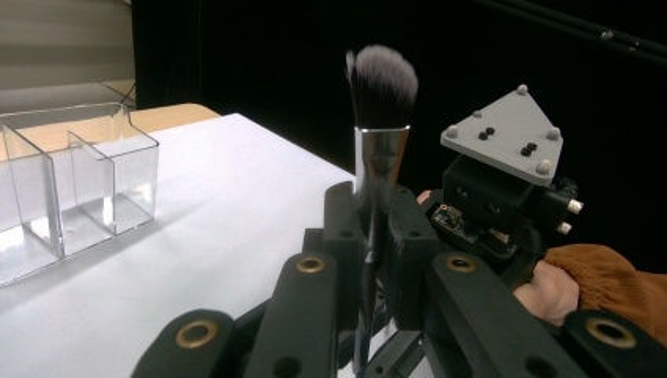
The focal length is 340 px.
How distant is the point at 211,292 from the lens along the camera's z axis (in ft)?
0.953

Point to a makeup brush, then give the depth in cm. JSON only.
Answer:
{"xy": [381, 87], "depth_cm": 7.3}

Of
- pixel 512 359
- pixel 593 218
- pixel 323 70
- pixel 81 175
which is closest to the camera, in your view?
pixel 512 359

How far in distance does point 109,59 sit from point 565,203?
1854 mm

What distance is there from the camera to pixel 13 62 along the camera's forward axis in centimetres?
122.3

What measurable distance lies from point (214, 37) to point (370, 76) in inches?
56.05

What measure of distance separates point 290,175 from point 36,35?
1.382 meters

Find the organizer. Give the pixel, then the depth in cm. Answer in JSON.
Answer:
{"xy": [63, 189], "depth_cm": 24.2}

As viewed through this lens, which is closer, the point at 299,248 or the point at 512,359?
the point at 512,359

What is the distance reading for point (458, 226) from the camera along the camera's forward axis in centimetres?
19.3

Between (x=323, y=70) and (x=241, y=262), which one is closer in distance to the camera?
(x=241, y=262)

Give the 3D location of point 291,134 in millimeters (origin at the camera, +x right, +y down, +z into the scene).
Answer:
(-152, -195, 1220)

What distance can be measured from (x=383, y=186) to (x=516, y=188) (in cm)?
11.1

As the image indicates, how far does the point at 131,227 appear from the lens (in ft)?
1.044

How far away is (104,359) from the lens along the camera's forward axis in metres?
0.222

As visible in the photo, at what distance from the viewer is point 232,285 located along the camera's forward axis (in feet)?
0.995

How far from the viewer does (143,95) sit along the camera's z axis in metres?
1.337

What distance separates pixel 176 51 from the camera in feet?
4.293

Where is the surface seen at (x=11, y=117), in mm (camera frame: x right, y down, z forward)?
(-234, -52, 245)
